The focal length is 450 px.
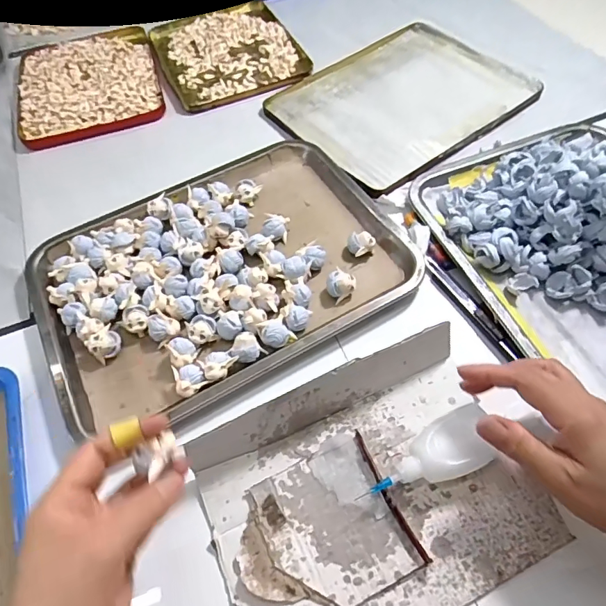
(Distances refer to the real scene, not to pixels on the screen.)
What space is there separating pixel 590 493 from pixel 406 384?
0.149 meters

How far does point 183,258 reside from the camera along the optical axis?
1.460 ft

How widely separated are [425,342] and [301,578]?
0.197 metres

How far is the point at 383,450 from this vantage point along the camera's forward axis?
353 mm

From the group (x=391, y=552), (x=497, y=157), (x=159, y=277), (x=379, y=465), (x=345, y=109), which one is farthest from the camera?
(x=345, y=109)

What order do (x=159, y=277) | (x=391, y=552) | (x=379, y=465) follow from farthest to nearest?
(x=159, y=277) → (x=379, y=465) → (x=391, y=552)

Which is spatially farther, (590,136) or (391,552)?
(590,136)

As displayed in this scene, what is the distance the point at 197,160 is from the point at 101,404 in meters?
0.328

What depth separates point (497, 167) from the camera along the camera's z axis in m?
0.477

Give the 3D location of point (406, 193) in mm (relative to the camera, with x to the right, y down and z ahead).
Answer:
(112, -118, 482)

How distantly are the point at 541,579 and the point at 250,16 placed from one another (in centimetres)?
78.6

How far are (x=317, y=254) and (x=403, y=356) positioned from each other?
0.438 ft

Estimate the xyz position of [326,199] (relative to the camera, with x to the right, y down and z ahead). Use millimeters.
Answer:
(27, -115, 500)

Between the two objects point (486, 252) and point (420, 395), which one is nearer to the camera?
point (420, 395)

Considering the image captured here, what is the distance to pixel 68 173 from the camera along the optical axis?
22.06 inches

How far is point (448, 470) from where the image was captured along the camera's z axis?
31.9cm

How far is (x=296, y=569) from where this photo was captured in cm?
30.9

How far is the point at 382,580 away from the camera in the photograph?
30.2 centimetres

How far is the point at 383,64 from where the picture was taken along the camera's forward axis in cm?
61.7

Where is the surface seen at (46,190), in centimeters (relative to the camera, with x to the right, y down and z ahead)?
(-31.1, -13.6, 54.3)

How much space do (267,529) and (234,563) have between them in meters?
0.031

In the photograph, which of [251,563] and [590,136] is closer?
[251,563]

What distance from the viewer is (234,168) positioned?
0.513 metres
